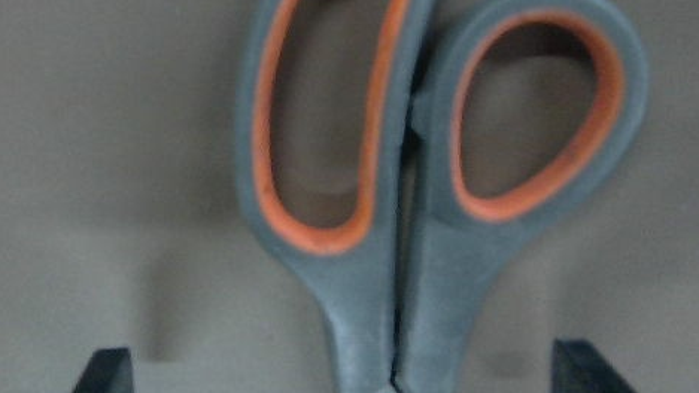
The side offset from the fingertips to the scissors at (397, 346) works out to 11 millimeters to the right.
